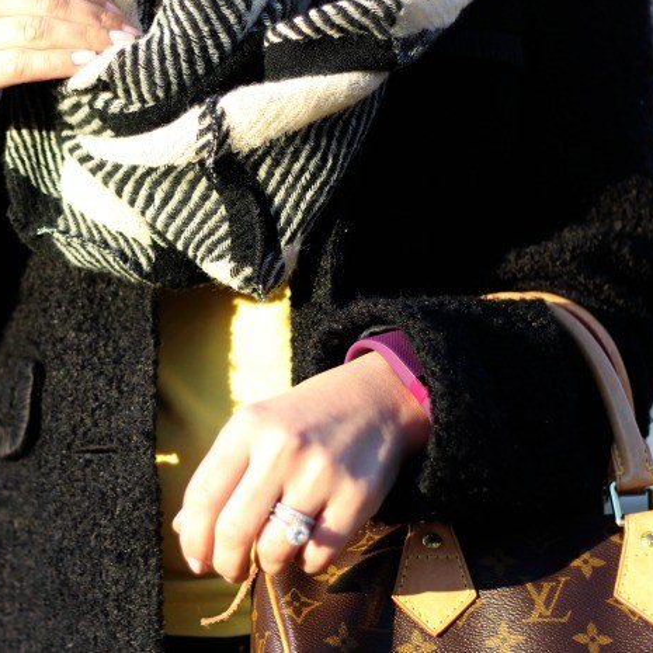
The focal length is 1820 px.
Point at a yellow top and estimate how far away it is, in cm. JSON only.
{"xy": [198, 407], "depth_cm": 95.6}
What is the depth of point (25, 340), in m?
0.984
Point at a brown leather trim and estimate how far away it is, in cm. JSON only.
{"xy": [433, 577], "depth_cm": 85.1}
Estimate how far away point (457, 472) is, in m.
0.824
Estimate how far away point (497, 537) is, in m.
0.871
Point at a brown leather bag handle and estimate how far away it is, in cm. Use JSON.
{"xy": [608, 386], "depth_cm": 88.3}
